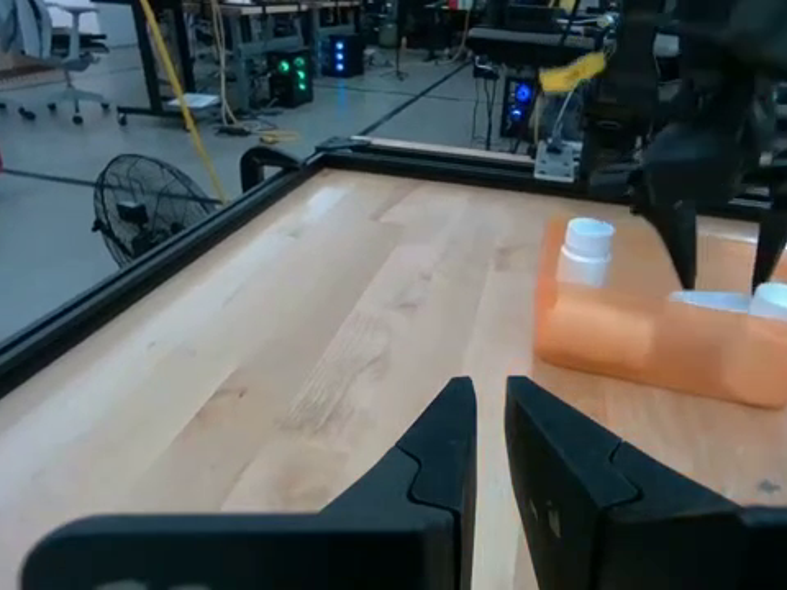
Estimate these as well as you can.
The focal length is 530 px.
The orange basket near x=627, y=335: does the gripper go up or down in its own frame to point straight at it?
You'd move down.
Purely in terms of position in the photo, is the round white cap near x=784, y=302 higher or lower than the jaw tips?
In the photo, the round white cap near x=784, y=302 appears higher than the jaw tips.
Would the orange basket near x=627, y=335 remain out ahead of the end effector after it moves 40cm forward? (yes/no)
No.
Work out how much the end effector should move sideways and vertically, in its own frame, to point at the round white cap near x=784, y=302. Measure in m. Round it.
Move 0.19m right and 0.05m down.
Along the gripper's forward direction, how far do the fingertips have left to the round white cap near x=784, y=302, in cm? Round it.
Around 20cm forward.
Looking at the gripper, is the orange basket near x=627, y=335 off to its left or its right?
Right, as far as I can tell.
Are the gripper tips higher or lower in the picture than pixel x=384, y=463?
The gripper tips are higher in the picture.
